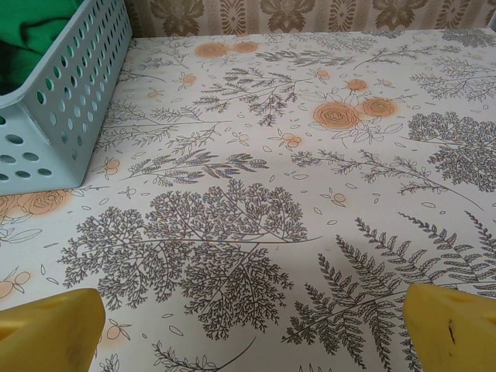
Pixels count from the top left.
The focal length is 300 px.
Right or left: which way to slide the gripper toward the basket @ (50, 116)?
left

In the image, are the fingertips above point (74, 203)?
no

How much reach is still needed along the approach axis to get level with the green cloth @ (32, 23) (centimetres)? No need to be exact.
22cm

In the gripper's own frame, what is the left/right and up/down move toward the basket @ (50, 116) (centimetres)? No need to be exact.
12cm left, 3cm up

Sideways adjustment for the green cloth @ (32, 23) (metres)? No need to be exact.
0.18m left

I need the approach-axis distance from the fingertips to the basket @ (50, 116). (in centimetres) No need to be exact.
12cm

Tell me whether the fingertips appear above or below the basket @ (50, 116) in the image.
below

